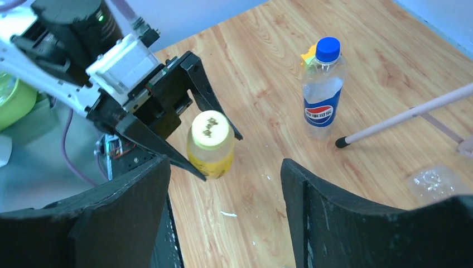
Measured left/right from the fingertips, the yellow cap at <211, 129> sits 12 mm left.
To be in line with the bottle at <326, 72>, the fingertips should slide 134 mm right.
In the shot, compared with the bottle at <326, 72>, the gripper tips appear lower.
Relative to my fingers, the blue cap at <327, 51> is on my right.
